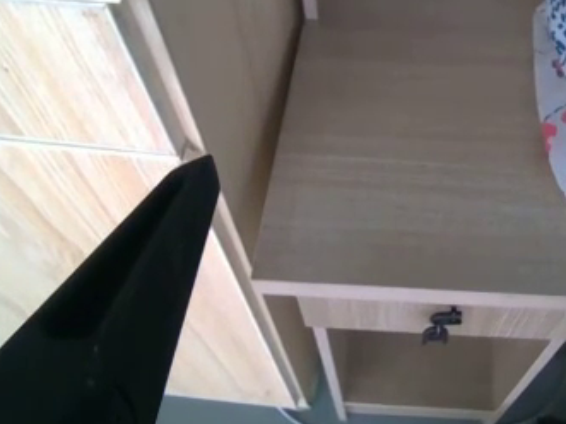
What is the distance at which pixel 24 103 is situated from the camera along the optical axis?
16.34 inches

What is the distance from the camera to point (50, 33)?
350 mm

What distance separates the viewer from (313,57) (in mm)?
626

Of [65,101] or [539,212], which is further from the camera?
[539,212]

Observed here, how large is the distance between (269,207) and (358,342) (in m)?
0.613

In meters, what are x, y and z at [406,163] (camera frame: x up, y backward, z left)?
(0.046, -0.537, -0.117)

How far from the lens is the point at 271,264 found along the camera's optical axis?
498mm

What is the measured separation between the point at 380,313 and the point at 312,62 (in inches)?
10.93

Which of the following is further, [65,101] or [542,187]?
[542,187]

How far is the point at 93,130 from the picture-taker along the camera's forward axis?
0.425m

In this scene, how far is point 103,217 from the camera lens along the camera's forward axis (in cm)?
53.6

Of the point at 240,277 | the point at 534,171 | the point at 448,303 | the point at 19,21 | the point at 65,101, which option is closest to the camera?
the point at 19,21

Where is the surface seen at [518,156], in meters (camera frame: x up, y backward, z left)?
(0.053, -0.525, -0.226)

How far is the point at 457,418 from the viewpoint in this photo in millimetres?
1041

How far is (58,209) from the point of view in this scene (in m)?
0.541

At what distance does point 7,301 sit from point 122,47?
55.2 centimetres

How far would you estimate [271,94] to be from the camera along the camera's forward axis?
1.947 feet

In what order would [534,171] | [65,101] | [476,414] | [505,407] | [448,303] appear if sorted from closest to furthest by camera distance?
[65,101] < [448,303] < [534,171] < [505,407] < [476,414]

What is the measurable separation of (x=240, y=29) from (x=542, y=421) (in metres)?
0.943

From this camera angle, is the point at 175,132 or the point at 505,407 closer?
the point at 175,132

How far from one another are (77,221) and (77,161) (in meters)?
0.102

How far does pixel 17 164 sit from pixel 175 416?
2.576ft

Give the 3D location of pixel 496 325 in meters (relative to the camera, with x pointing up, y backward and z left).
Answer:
(-0.115, -0.550, -0.212)
